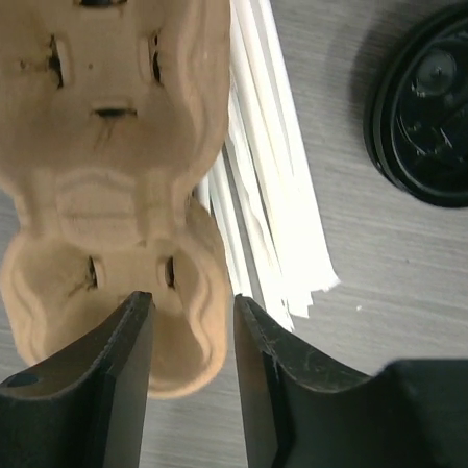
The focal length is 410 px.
Ignoring left-right and up-down, how far ahead of the fingers along the gripper's pointing direction is the black lid (millimeters)? Number only.
92
With a tolerance of 50 mm, is the gripper pointed at the black lid? Yes or no?
no
